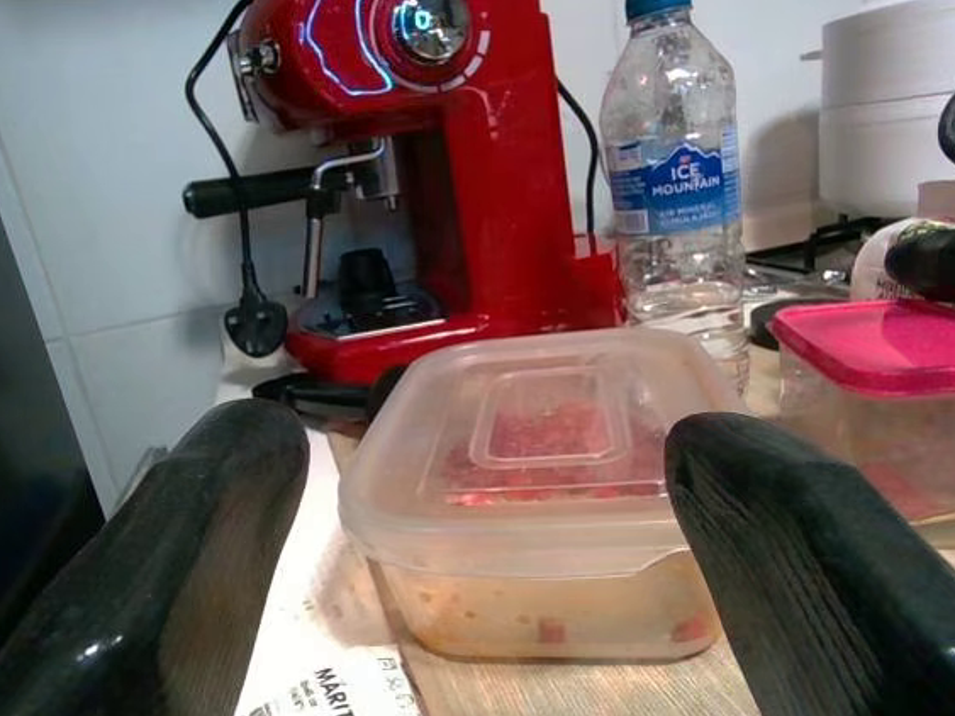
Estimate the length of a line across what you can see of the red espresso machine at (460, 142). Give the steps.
Actual size ≈ 19.3 cm
Edge pixels: (296, 183), (558, 119)
Size in the image = √((558 - 296)² + (183 - 119)²) = 270 px
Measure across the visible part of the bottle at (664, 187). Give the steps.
Actual size ≈ 6.1 cm
Edge pixels: (611, 190), (738, 184)
Size in the image = √((738 - 611)² + (190 - 184)²) = 127 px
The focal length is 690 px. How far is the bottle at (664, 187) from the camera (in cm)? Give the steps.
Depth = focal length × actual size / size in the image = 690 × 6.1 / 127 = 33.1 cm
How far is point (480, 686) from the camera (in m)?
0.209
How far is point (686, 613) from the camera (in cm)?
19.5
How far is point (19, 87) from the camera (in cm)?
57.1
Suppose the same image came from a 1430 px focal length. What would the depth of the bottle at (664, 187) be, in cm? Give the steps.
Depth = focal length × actual size / size in the image = 1430 × 6.1 / 127 = 68.7 cm
